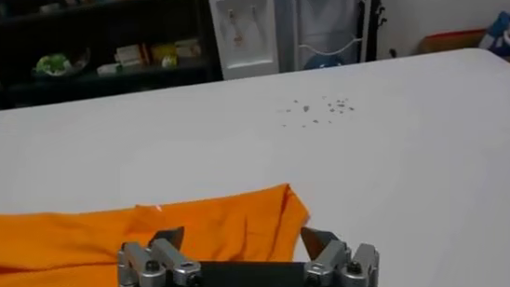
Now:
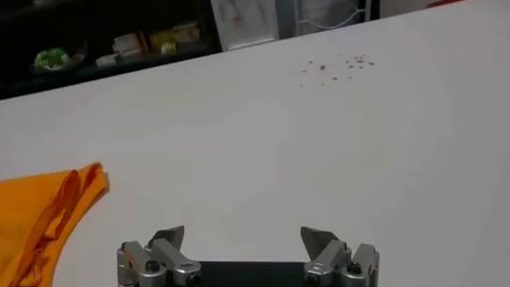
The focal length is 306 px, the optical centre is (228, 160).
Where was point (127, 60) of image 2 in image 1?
[127, 70]
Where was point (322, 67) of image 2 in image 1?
[306, 108]
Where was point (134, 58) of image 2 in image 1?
[135, 69]
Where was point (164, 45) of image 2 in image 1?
[165, 58]
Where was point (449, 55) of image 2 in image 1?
[424, 107]
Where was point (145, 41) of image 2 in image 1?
[147, 53]
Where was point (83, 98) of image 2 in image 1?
[77, 117]
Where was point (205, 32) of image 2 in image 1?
[205, 48]
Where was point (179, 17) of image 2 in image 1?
[182, 32]
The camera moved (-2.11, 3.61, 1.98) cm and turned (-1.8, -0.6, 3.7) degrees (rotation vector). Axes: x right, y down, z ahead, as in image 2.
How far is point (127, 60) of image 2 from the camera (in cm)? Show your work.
Match in image 1: (127, 70)
Lens distortion: small
Without the rotation = (127, 70) rotated by (1.8, 0.6, -3.7) degrees = (124, 66)
Disparity in y = 66 − 60 = 6 px, too small to triangulate
Depth by eye ≈ 179.5 cm
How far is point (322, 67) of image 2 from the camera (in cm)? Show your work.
Match in image 1: (306, 108)
Lens distortion: small
Without the rotation = (306, 108) rotated by (1.8, 0.6, -3.7) degrees = (306, 93)
Disparity in y = 93 − 67 = 26 px
Pixels from centre = 93 − 160 = -67 px
Depth = (focal length × move down − pixels from centre × move ahead) ÷ disparity = (306 × 3.61 − (-67) × 1.98) ÷ 26 = (1104.66 − (-132.66)) ÷ 26 = 1237.32 ÷ 26 = 47.6 cm
